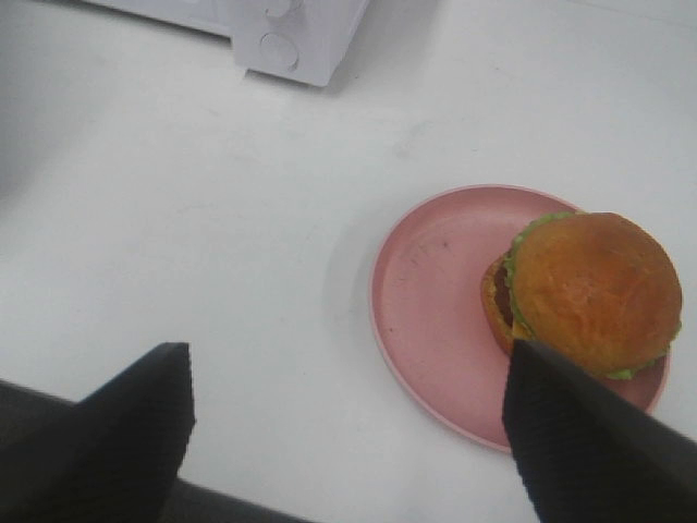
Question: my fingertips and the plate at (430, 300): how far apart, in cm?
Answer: 29.3 centimeters

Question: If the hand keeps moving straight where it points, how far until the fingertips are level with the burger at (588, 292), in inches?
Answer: 7.1 inches

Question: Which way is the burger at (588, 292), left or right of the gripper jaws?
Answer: right

